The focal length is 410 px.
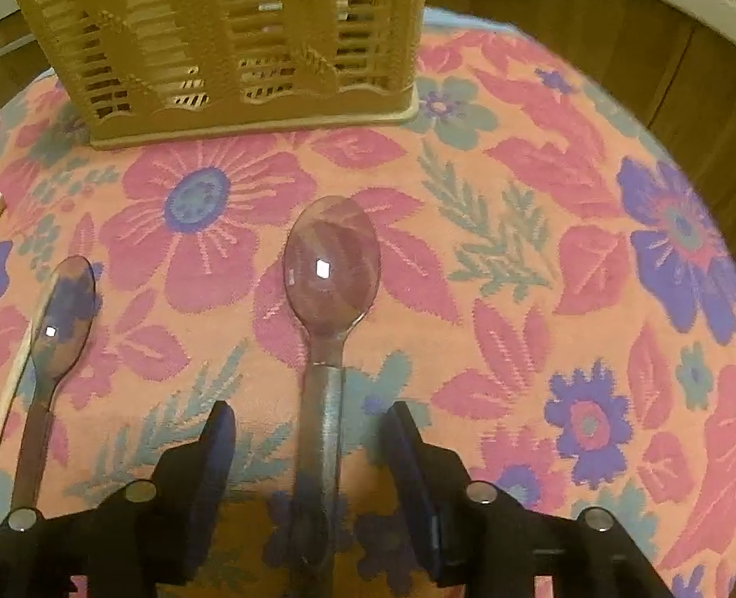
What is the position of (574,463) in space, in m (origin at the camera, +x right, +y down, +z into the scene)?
(0.076, 0.057, 0.125)

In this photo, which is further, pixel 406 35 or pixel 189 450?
pixel 406 35

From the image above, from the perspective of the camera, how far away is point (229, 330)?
0.141 m

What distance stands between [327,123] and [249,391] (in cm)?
13.3

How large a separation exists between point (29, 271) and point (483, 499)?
20.9 centimetres

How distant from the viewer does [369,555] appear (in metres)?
0.110

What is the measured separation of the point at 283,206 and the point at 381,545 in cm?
13.5

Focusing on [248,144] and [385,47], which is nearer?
[385,47]

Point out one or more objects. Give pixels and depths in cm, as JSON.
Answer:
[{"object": "floral cloth", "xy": [549, 296], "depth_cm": 15.4}]

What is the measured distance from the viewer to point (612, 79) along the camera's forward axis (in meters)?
0.386

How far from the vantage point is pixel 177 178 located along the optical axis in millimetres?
174

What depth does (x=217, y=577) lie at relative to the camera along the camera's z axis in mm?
102

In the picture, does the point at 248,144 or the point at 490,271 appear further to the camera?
the point at 248,144

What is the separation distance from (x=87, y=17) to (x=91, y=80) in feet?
0.128

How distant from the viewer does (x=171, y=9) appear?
4.82 inches

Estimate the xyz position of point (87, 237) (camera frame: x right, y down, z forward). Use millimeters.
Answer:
(-130, -31, 158)

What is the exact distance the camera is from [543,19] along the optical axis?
33.0 cm

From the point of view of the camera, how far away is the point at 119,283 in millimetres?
148
